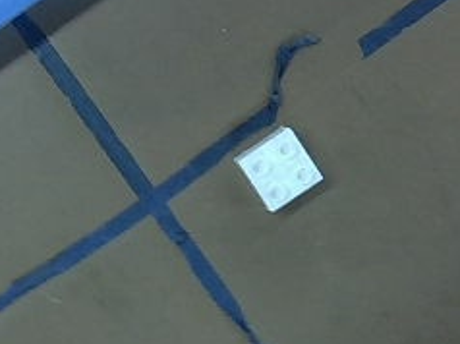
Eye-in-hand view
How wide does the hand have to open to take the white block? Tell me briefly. Width-wise, the white block comes in at 0.031 meters.
